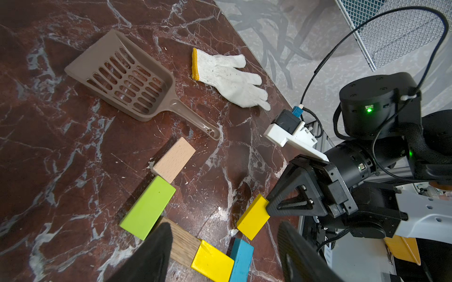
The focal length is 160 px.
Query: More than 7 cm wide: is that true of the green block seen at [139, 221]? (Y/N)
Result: N.
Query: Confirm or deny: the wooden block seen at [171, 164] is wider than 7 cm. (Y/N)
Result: N.
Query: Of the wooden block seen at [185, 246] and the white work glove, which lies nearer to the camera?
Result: The wooden block.
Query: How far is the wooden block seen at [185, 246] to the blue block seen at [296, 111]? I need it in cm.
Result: 23.1 cm.
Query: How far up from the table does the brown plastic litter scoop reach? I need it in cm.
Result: 2.3 cm.
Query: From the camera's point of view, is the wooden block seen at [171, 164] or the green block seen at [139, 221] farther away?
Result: The wooden block.
